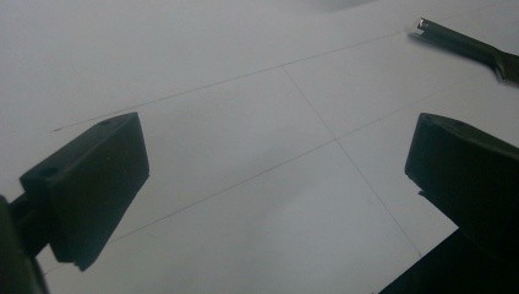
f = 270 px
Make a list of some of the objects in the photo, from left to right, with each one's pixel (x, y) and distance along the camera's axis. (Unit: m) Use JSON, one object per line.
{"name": "black metal tool", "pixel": [74, 200], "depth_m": 0.073}
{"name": "black metal tool", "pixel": [506, 64], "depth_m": 0.315}

